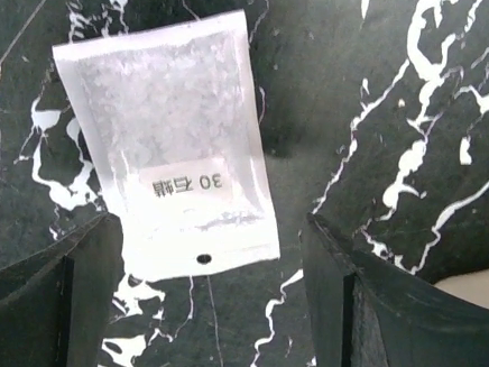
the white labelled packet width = 6 cm.
